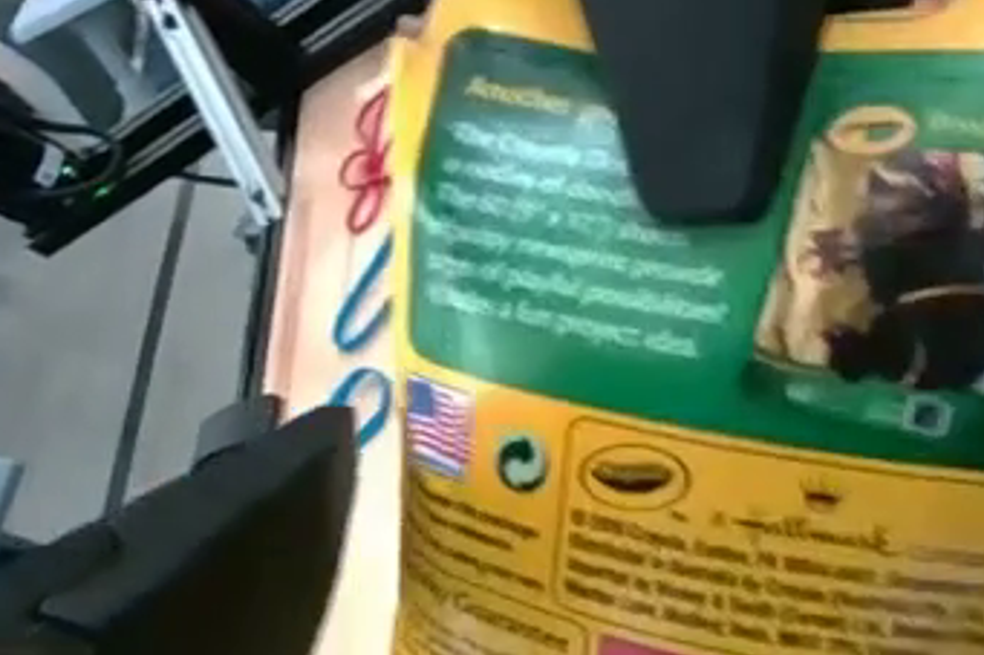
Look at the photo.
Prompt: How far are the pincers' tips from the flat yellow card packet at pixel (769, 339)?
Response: 38 millimeters

